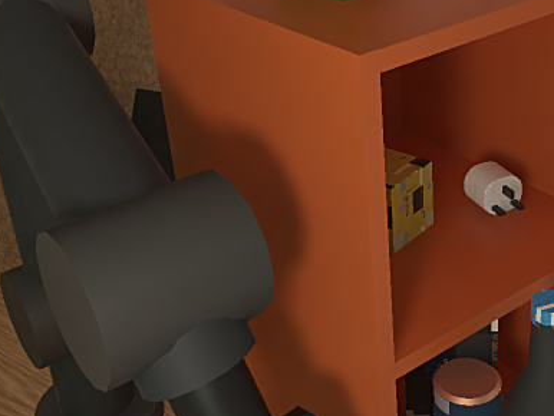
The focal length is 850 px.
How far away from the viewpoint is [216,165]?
2.548ft

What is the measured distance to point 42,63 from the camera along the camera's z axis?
0.675 m

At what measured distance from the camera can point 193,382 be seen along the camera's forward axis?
1.817 feet

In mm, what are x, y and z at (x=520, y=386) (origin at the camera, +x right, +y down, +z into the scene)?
(197, 144, 695)

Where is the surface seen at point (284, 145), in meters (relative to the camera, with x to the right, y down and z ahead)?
(0.006, -0.048, 0.653)

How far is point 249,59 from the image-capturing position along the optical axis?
0.653 meters

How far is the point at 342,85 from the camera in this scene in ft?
1.827

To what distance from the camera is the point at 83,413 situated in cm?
98.0

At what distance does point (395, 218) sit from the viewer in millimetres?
776

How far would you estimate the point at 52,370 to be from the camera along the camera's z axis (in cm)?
97.0

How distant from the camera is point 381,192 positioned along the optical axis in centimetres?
58.5

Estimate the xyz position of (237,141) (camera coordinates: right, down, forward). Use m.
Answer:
(-0.033, -0.057, 0.721)
